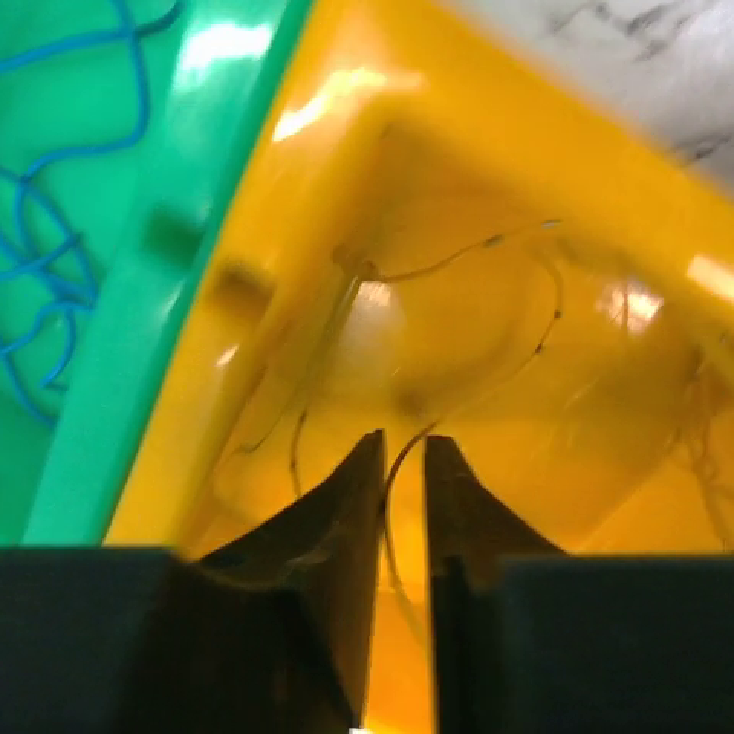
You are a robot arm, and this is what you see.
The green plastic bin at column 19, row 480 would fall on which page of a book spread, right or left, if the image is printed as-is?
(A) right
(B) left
B
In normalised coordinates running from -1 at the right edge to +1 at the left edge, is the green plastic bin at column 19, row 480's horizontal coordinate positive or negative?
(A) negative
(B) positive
B
